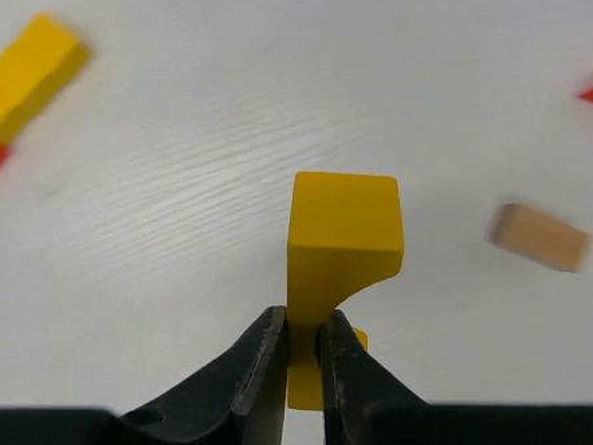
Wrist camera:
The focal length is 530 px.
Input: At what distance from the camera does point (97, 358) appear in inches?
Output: Close to 12.6 in.
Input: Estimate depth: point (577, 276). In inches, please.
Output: Point (577, 276) sits about 12.5 in away.
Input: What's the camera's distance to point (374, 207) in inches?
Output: The camera is 4.6 in from point (374, 207).
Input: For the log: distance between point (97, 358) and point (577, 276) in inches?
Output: It comes to 11.9 in.
